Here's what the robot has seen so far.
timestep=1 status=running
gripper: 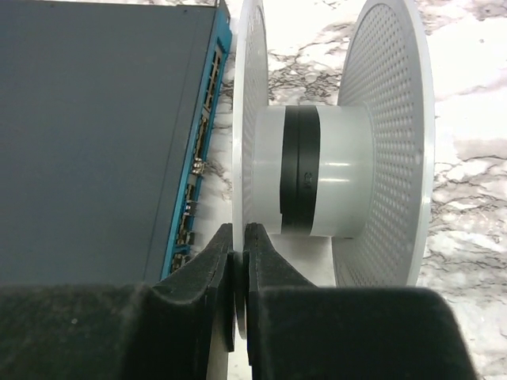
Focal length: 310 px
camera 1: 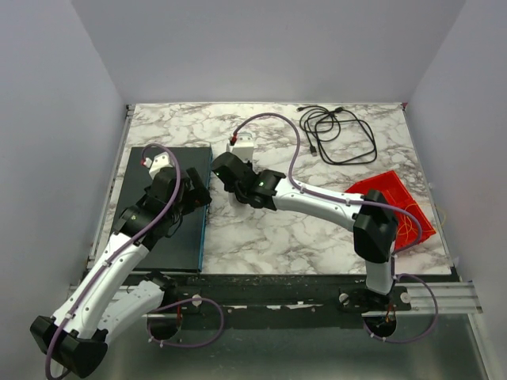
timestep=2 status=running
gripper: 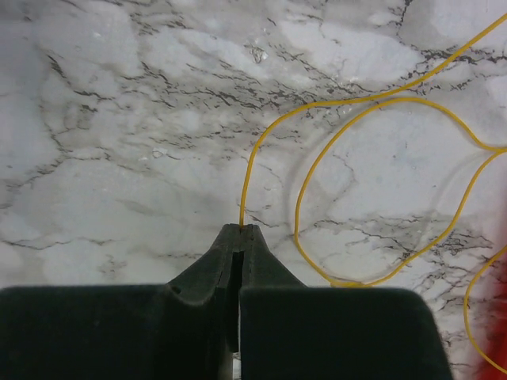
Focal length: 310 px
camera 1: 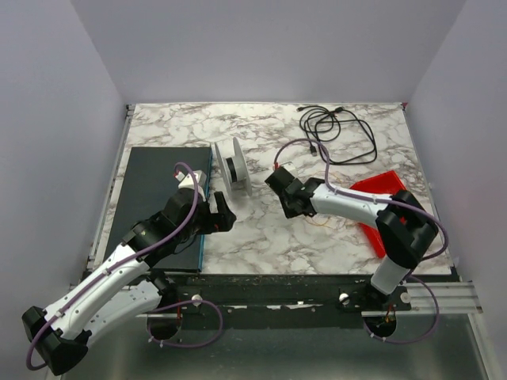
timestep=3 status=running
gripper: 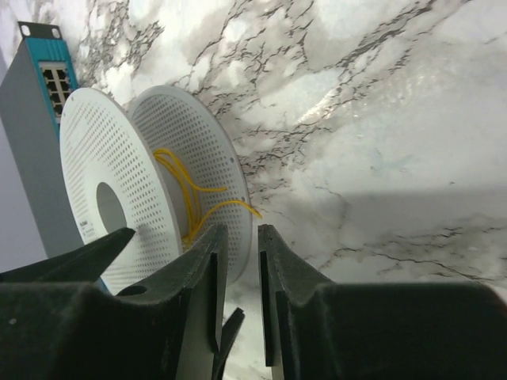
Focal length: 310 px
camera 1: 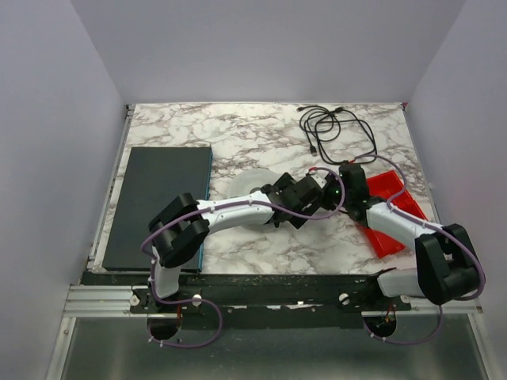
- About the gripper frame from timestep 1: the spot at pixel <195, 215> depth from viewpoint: 317 mm
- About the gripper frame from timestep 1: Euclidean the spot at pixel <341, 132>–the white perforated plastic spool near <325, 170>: 23 mm
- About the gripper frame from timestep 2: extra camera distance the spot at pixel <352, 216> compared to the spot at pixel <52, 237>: 25 mm
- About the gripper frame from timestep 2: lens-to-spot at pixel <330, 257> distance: 199 mm
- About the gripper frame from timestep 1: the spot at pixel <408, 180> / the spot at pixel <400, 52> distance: 54 mm
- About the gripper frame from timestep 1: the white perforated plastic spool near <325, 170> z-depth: 164 mm
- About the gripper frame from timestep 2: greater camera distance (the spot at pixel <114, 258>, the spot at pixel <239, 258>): The spot at pixel <114, 258>
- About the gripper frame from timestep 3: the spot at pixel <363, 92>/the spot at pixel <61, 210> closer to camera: The spot at pixel <363, 92>
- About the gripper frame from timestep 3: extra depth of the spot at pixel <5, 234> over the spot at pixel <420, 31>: 504 mm
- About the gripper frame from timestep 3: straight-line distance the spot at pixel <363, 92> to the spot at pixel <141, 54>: 214 mm
